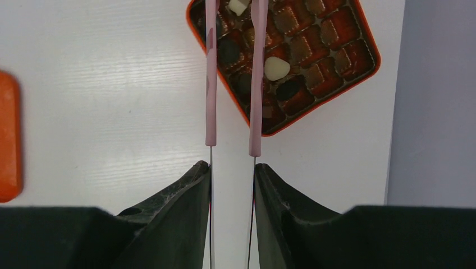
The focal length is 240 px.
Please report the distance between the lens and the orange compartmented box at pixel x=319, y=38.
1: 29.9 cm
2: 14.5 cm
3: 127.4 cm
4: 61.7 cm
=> 1
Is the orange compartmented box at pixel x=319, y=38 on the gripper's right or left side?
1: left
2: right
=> 2
